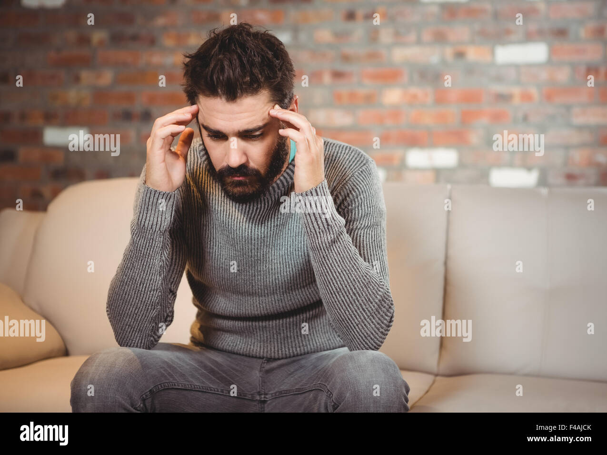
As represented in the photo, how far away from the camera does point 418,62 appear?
7.18 ft

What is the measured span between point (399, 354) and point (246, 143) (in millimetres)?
792

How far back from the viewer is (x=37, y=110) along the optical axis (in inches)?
93.7

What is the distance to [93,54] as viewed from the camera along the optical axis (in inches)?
92.7

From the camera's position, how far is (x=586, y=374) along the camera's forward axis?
155cm

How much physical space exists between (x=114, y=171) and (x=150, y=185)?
1231 millimetres

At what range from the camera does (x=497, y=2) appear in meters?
2.14

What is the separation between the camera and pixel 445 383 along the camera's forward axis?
60.2 inches

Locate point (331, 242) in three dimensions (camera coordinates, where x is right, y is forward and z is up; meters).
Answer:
(0.06, 1.17, -0.03)

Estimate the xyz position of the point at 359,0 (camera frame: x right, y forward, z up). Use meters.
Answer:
(0.21, 2.21, 0.87)

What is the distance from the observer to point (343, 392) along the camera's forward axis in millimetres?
1038

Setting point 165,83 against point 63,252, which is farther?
point 165,83

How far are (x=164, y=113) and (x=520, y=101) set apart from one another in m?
1.38

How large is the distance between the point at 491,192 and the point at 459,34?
29.9 inches

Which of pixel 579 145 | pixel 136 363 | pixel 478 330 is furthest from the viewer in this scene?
pixel 579 145

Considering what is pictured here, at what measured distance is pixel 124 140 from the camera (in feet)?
7.69

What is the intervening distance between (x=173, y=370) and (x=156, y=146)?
456 millimetres

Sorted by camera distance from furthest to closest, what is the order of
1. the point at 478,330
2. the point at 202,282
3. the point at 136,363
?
the point at 478,330 > the point at 202,282 > the point at 136,363

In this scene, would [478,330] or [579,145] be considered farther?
[579,145]

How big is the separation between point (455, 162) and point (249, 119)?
3.93 ft

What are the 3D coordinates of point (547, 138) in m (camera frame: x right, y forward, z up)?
(0.90, 2.14, 0.33)

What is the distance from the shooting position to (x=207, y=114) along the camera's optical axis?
4.02 ft

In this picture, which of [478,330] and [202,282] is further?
[478,330]
